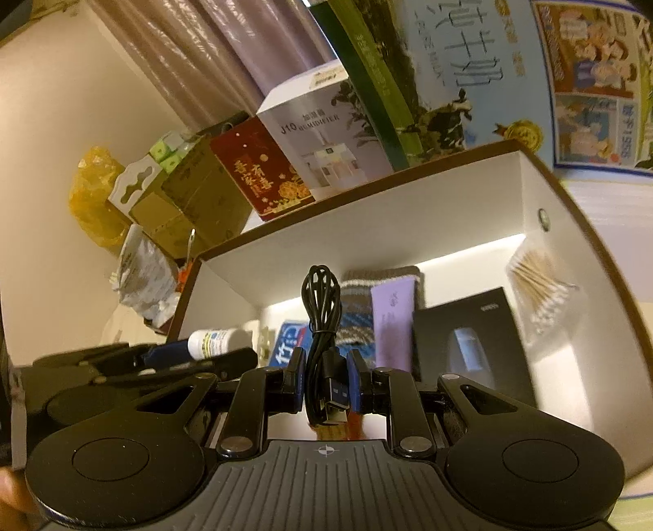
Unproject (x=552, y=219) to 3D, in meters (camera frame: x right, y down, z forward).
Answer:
(0.174, -0.049, 0.185)

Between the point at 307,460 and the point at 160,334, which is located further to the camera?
the point at 160,334

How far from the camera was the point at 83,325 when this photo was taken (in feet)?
3.91

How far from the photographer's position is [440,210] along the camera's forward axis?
262 millimetres

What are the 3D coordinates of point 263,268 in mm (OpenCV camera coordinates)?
(-70, -16, 335)

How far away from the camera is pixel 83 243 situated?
46.34 inches

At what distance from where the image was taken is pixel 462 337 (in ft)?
0.68

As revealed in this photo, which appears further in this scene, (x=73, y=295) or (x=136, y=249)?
(x=73, y=295)

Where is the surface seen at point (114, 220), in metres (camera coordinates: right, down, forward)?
(-0.978, -0.287, 1.147)

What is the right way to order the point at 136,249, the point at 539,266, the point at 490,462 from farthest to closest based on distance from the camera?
the point at 136,249
the point at 539,266
the point at 490,462

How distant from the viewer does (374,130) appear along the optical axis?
12.52 inches

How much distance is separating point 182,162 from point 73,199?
0.65 metres

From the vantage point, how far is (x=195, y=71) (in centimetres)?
117.6

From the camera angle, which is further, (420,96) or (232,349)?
(420,96)

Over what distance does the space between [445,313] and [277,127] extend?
29.7cm

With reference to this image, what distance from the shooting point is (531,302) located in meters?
0.21

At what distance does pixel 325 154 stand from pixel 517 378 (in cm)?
33.0

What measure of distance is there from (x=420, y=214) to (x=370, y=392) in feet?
0.69

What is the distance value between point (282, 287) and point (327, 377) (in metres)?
0.24

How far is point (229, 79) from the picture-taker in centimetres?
112.6

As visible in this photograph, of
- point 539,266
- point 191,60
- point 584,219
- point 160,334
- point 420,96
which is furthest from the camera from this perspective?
point 191,60

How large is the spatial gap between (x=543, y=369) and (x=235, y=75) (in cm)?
146.4

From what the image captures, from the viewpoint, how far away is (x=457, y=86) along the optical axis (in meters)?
0.24
